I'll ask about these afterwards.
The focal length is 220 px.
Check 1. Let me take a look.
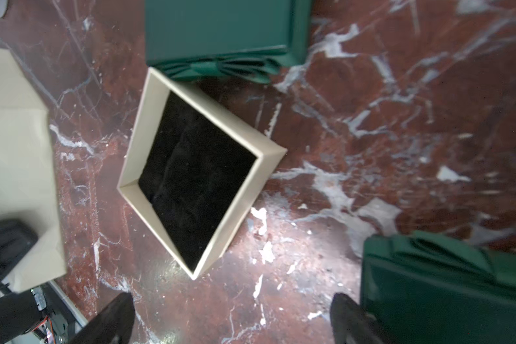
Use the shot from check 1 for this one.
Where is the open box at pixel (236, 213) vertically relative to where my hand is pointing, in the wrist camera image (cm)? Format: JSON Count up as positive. {"up_cm": 1.6}
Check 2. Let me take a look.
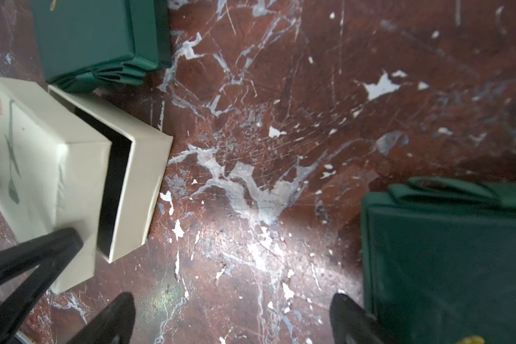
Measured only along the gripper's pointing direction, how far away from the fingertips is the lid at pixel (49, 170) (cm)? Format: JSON {"value_cm": 2.8}
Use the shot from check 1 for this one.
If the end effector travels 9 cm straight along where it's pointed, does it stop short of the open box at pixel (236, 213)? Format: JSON {"value": false}
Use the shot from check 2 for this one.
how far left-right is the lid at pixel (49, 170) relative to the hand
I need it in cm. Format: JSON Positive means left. {"left_cm": 8.3}
